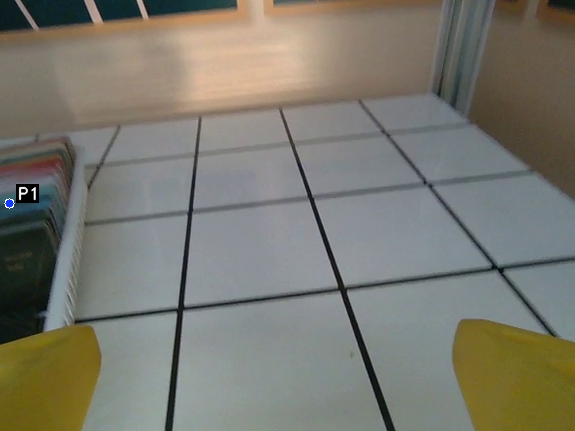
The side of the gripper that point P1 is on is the left.
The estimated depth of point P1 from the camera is 235 mm.
